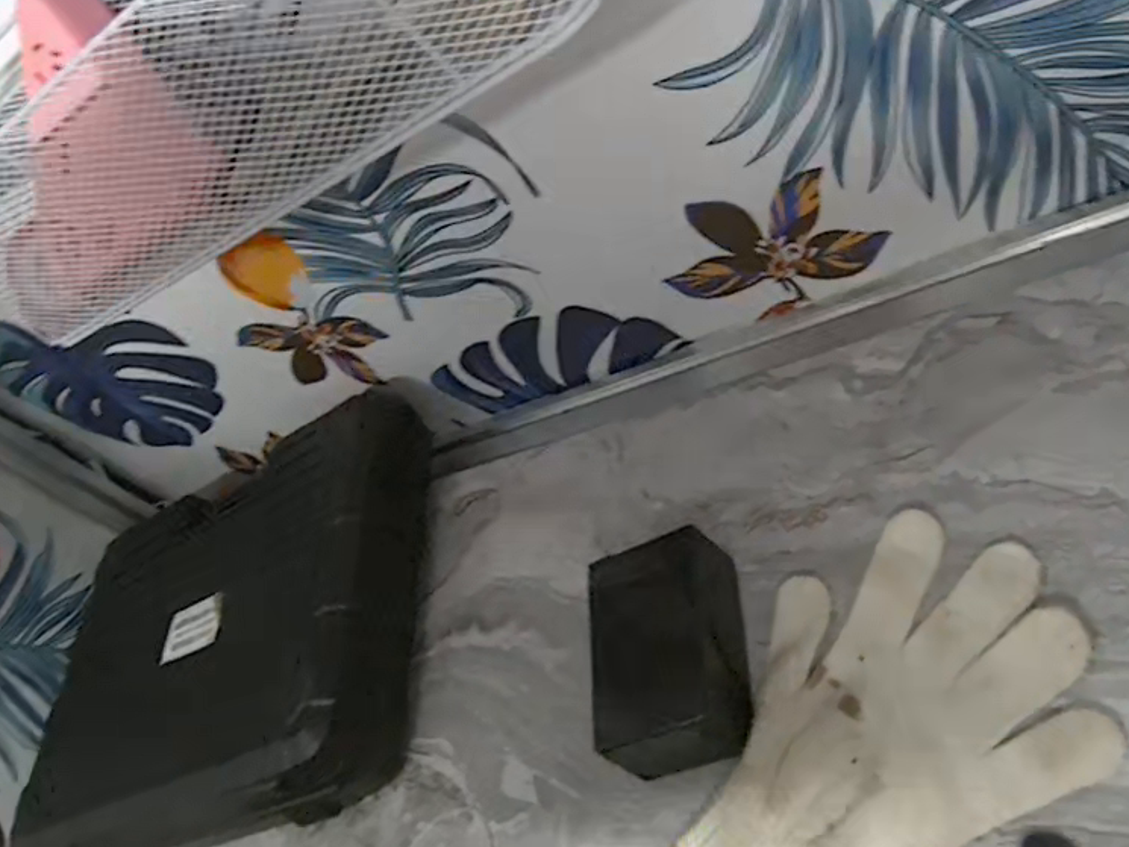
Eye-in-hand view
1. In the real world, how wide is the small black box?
8.2 centimetres or so.
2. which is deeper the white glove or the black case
The more distant is the black case.
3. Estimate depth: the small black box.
Its depth is about 51.9 centimetres.
